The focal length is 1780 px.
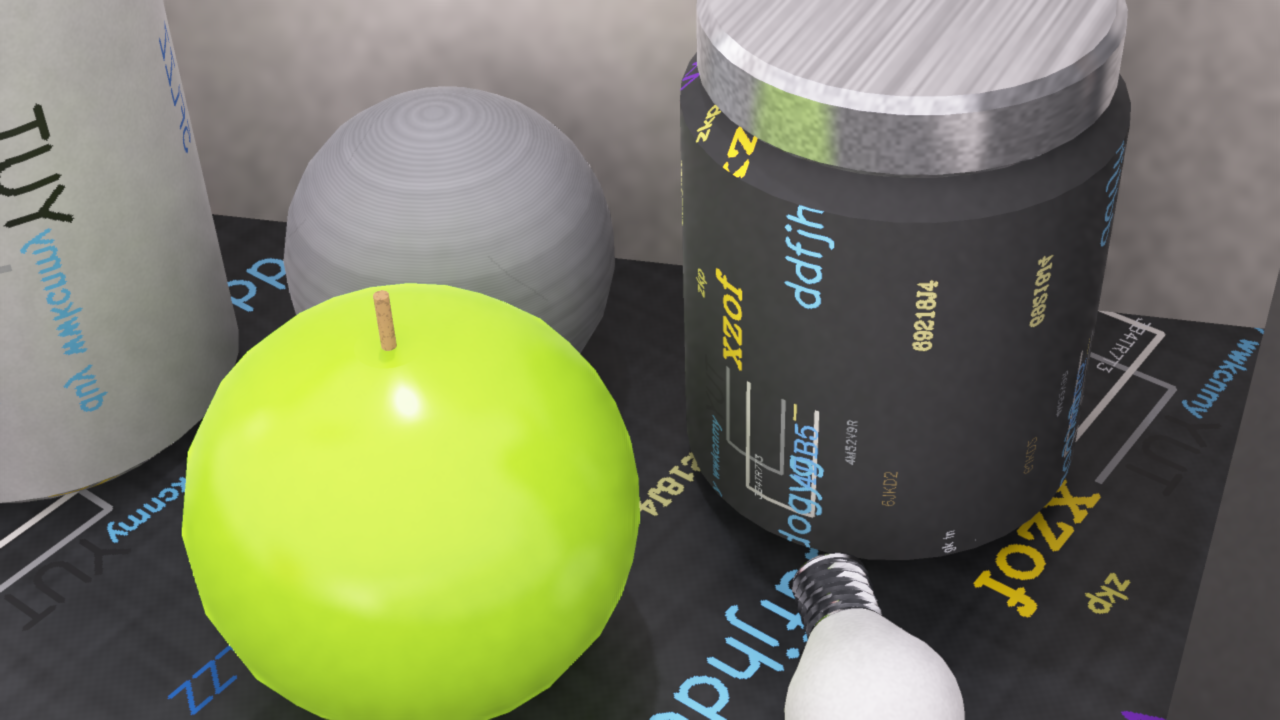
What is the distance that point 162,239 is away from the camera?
0.340 metres

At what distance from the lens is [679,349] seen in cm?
38.9

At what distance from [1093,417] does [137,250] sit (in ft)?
0.635

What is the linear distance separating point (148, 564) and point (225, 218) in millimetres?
115

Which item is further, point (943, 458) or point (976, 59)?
point (943, 458)

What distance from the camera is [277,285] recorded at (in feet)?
1.349

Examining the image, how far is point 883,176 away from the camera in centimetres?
28.3

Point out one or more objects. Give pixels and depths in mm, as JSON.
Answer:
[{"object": "jar", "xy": [895, 259], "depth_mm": 286}]

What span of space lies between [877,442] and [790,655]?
0.140 feet

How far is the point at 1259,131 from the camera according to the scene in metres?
0.358

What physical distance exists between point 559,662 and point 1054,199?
10.9 centimetres

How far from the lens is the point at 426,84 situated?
1.296ft

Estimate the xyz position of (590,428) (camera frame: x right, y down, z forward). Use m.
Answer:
(-0.008, 0.011, 0.286)

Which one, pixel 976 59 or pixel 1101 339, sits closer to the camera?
pixel 976 59

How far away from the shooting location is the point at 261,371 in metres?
0.285

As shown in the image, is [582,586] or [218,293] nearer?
[582,586]

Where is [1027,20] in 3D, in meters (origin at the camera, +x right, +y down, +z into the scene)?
(0.063, -0.055, 0.289)

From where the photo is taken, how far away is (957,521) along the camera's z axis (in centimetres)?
32.6
